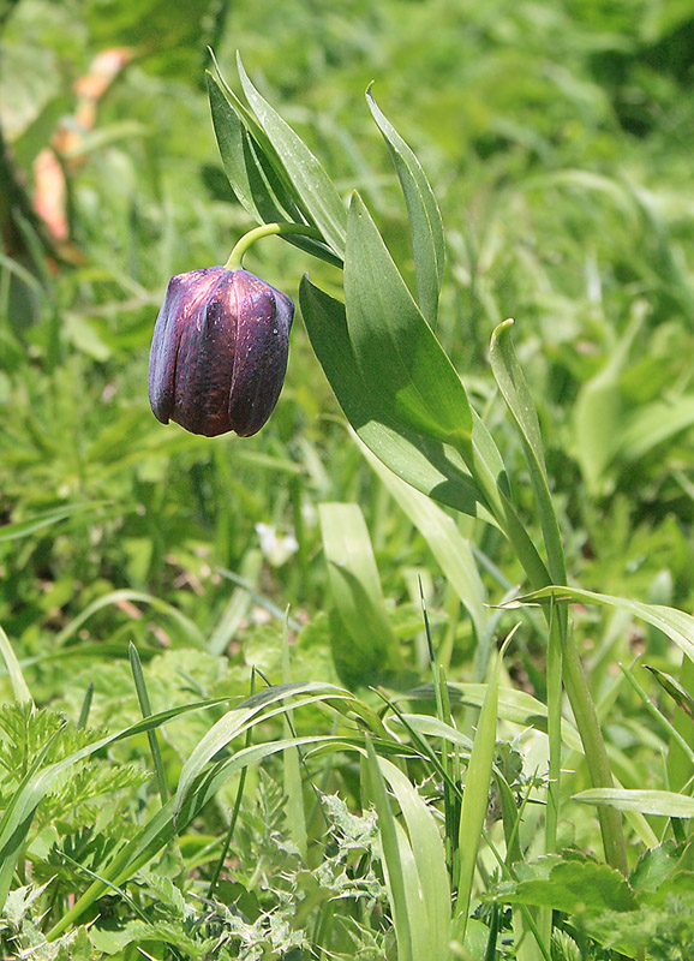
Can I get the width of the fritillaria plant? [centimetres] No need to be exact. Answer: 7
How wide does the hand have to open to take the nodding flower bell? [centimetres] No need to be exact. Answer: 3
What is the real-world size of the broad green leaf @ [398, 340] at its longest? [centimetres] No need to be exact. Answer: 6
